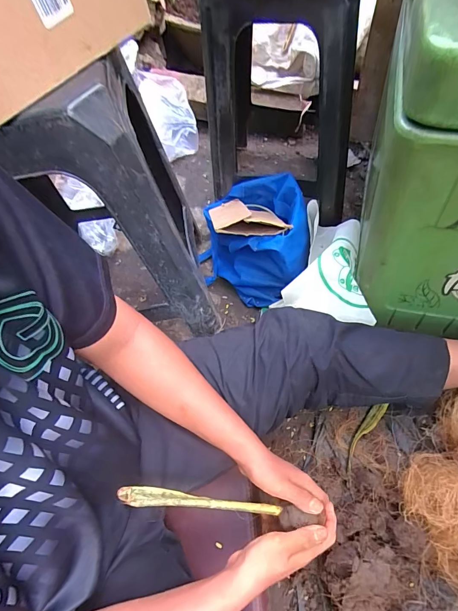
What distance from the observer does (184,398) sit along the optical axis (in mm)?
423

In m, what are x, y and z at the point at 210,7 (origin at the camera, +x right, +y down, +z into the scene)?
(-0.019, -0.486, 0.663)

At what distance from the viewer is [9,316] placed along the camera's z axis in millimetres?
268

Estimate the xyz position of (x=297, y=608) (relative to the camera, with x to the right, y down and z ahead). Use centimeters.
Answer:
(10.4, 46.5, 43.6)

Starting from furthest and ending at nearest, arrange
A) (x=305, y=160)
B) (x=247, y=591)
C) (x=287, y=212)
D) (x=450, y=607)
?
(x=305, y=160), (x=287, y=212), (x=450, y=607), (x=247, y=591)

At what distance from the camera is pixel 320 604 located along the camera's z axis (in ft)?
1.411

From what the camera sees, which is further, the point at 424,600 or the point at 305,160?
the point at 305,160

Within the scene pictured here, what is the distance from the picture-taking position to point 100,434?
0.336m

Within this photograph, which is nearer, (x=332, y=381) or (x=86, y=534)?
(x=86, y=534)

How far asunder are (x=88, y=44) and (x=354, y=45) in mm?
463

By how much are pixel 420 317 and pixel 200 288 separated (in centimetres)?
42.5

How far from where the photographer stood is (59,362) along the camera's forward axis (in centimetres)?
32.1

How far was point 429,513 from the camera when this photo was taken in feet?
1.237

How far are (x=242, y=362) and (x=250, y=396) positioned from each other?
0.052 metres

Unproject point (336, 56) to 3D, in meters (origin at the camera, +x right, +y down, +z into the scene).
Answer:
(0.208, -0.444, 0.681)

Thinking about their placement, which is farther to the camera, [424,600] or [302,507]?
[424,600]

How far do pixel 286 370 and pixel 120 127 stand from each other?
14.15 inches

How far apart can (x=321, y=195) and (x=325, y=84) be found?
0.208 m

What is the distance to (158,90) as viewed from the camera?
3.593ft

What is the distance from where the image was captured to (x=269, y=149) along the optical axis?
1141 mm

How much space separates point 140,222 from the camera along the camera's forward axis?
1.716ft

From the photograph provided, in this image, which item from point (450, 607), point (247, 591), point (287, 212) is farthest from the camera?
point (287, 212)

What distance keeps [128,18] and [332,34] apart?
372 millimetres
